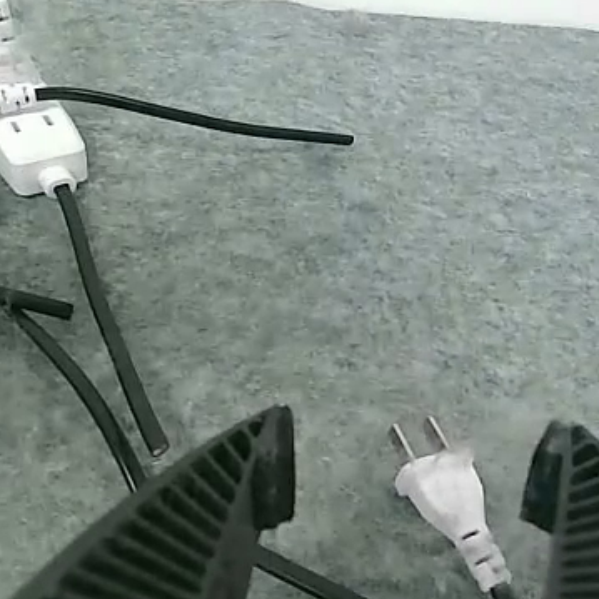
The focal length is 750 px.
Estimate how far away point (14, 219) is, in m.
0.26
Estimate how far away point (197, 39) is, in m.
0.35
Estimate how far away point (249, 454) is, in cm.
11.5
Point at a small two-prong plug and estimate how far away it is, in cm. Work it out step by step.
Location: (442, 483)
Edge pixels: (420, 514), (483, 493)
Apparent span = sqrt((483 - 420)**2 + (514 - 493)**2) = 66 px
Real span ~ 1.8 cm
Depth = focal length * real span / apparent span = 750 * 1.8 / 66 = 20.5 cm
